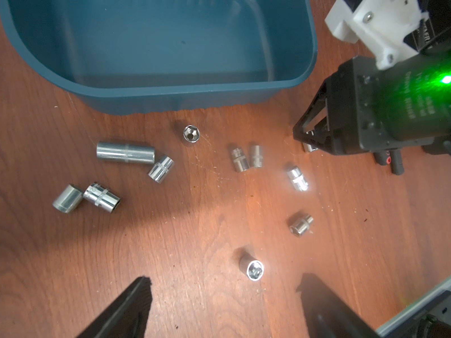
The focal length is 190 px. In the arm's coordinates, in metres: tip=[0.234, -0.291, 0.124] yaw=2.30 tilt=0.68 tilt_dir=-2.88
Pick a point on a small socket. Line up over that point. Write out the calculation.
Small socket: pixel (97, 194)
Going straight down, the gripper lands at: (191, 235)
Error right in the picture ≈ -0.084 m
Error up in the picture ≈ 0.041 m
Picture right, in the arm's axes = (cos(yaw), sin(yaw)) = (cos(2.30), sin(2.30)) = (-0.666, 0.746)
Picture up, in the arm's axes = (-sin(yaw), cos(yaw)) = (-0.746, -0.666)
Move = error right × picture right + error up × picture up = -0.084 × (-0.666, 0.746) + 0.041 × (-0.746, -0.666) = (0.025, -0.090) m
Target = tip + move = (0.234, -0.291) + (0.025, -0.090) = (0.259, -0.381) m
Distance to move = √(0.025² + (-0.090)²) = 0.093 m
Already lined up (within 0.02 m)? 0.093 ≥ 0.02, so no
